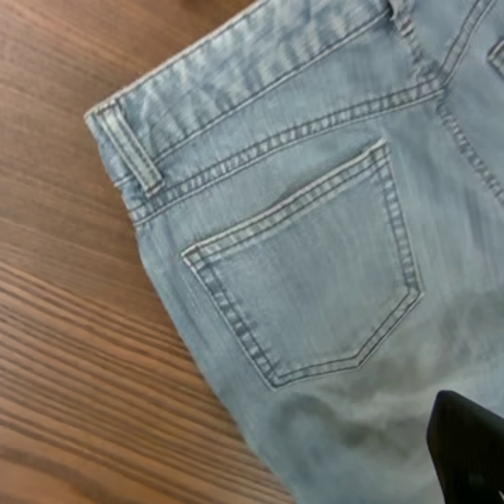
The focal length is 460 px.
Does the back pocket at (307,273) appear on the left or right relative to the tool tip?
right
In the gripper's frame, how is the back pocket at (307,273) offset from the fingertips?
right: 59 mm, down: 64 mm and forward: 179 mm
